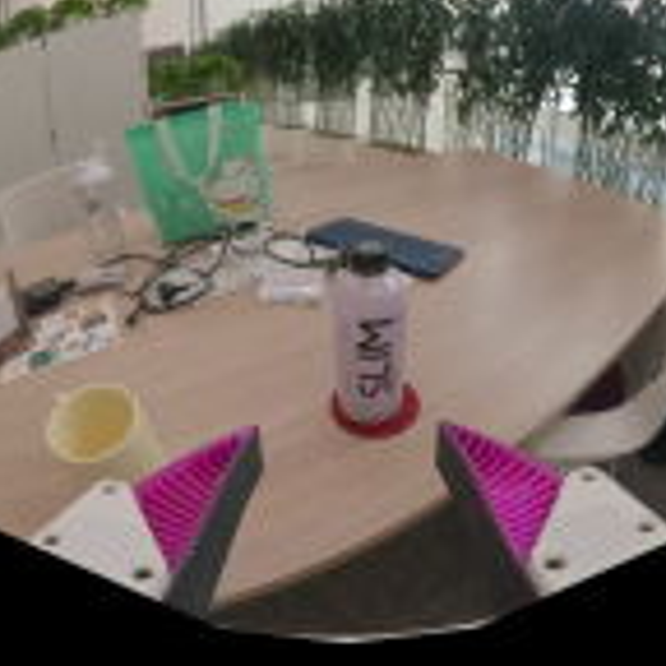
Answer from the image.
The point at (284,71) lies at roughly 365.5 centimetres from the camera.
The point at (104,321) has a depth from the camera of 55.3 centimetres.
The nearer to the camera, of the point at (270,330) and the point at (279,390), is the point at (279,390).
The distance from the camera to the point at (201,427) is 39.1 centimetres.
